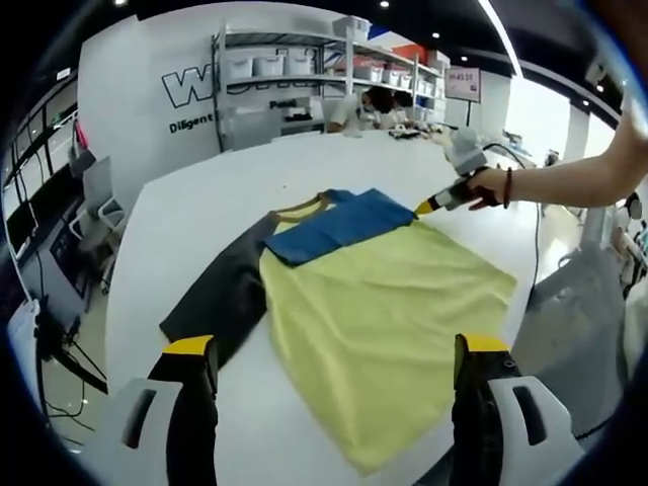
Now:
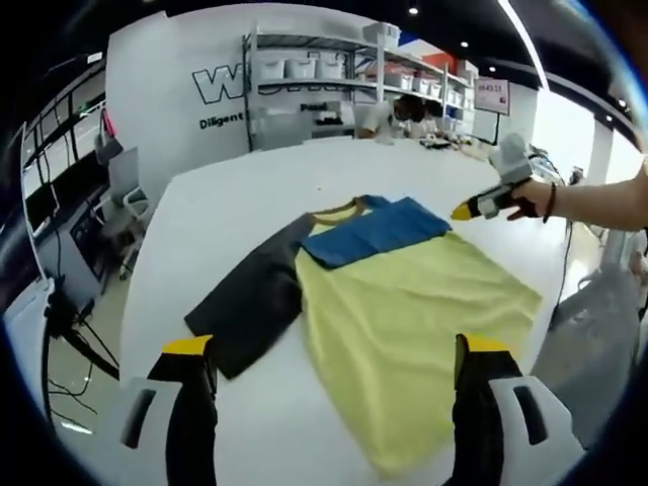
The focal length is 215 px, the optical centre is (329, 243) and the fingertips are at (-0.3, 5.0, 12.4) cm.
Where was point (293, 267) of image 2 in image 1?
[257, 267]
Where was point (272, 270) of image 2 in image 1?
[238, 272]
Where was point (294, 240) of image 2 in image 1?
[258, 240]
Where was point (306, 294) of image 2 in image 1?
[270, 293]
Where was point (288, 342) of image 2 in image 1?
[255, 343]
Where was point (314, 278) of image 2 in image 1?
[277, 277]
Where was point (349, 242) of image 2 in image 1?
[313, 238]
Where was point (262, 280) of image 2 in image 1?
[228, 283]
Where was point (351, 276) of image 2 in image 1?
[315, 272]
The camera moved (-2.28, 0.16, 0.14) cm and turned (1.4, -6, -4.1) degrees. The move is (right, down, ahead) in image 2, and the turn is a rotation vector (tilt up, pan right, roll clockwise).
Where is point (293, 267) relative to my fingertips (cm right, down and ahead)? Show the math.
Match in image 1: (257, 267)
Lens distortion: too large to triangulate
Depth by eye ≈ 28.9 cm
Right of the camera = (x − centre x) × depth ÷ focal length = (293 − 329) × 28.9 ÷ 215 = -4.8 cm
Down from the camera = (y − centre y) × depth ÷ focal length = (267 − 243) × 28.9 ÷ 215 = 3.2 cm
From the fingertips = (right, down, depth) − fingertips = (-4.8, 3.2, 28.9) − (-0.3, 5.0, 12.4) = (-4.5, -1.8, 16.5) cm
Is that point where the fingertips would close? no
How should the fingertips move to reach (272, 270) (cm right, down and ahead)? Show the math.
Match in image 1: (238, 272)
Lens distortion: too large to triangulate
Depth by eye ≈ 28.8 cm
Right of the camera ≈ -7.7 cm
Down from the camera ≈ 3.8 cm
From the fingertips = (right, down, depth) − fingertips = (-7.7, 3.8, 28.8) − (-0.3, 5.0, 12.4) = (-7.4, -1.2, 16.4) cm
Is that point where the fingertips would close? no
